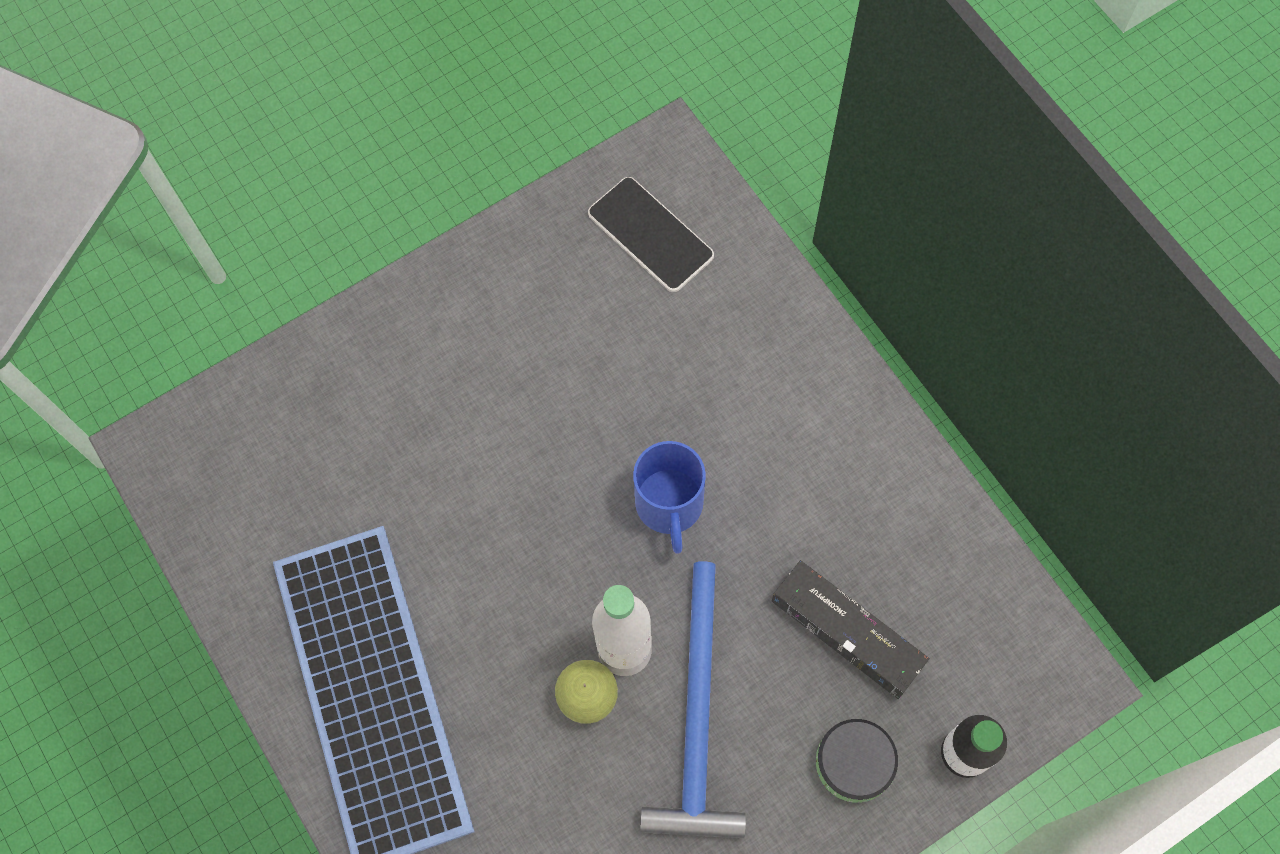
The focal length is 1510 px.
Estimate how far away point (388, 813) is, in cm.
161.0
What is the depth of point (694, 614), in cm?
167.1
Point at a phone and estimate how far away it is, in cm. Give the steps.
Location: (651, 234)
Opposite edges: (607, 193), (695, 275)
Apparent span = sqrt((695 - 607)**2 + (275 - 193)**2) = 120 px
Physical span ~ 15.4 cm
Distance = focal length * physical span / apparent span = 1510 * 15.4 / 120 = 193.8 cm
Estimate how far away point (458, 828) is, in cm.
160.3
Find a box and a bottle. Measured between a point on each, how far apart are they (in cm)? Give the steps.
Box: at (849, 629), depth ~ 164.3 cm
Bottle: at (622, 631), depth ~ 151.4 cm
Difference in the image plane ~ 24.6 cm
Depth difference = 164.3 - 151.4 = 12.9 cm
Distance = sqrt(difference in the image plane**2 + depth difference**2) = sqrt(24.6**2 + 12.9**2) = 27.8 cm
